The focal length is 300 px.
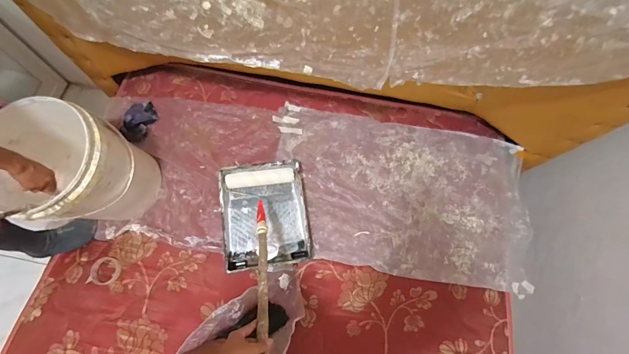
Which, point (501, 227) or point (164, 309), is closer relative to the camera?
point (164, 309)

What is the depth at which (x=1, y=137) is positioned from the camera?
0.78m

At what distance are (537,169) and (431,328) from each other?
0.80 meters

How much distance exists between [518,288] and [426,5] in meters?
0.93

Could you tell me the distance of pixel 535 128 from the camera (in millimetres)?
1009

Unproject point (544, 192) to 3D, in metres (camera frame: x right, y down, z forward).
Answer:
(0.919, 0.062, 1.200)

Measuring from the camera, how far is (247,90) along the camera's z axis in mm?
1183

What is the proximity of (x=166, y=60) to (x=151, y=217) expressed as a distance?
0.59 metres

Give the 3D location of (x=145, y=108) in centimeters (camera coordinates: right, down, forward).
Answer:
(-64.3, -26.0, 113.8)

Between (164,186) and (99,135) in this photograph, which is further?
(164,186)

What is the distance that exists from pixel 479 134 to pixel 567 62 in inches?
20.40

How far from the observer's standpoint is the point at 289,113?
116.1cm

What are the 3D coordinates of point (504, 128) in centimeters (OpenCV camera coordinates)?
(68.1, -17.5, 107.6)

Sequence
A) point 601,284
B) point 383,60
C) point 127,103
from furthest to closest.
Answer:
point 127,103, point 601,284, point 383,60

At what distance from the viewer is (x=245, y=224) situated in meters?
1.02

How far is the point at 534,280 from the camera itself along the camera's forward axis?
1187mm

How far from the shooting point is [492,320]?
3.160 feet

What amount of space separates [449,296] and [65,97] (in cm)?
203.5

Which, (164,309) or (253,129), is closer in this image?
(164,309)

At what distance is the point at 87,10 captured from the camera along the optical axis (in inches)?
28.15

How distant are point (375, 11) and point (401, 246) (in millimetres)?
730

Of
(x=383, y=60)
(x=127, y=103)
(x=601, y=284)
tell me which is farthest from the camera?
(x=127, y=103)

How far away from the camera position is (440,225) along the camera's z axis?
1057mm
